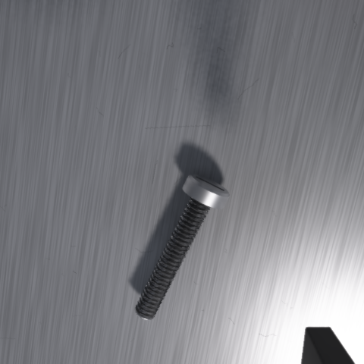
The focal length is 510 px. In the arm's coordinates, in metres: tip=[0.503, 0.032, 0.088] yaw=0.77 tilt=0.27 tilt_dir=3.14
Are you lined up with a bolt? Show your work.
Bolt: at (180, 240)
Spot straight below the gripper: (178, 260)
Error right in the image ≈ 0.001 m
Error up in the image ≈ 0.009 m
Image right, in the arm's axes = (cos(yaw), sin(yaw)) = (cos(0.77), sin(0.77)) = (0.718, 0.696)
Image up, in the arm's axes = (-sin(yaw), cos(yaw)) = (-0.696, 0.718)
Move = error right × image right + error up × image up = 0.001 × (0.718, 0.696) + 0.009 × (-0.696, 0.718) = (-0.006, 0.007) m
Target = tip + move = (0.503, 0.032) + (-0.006, 0.007) = (0.497, 0.039) m
Length of the move = √((-0.006)² + 0.007²) = 0.009 m
Lined up (within 0.02 m)? 0.009 < 0.02, so yes
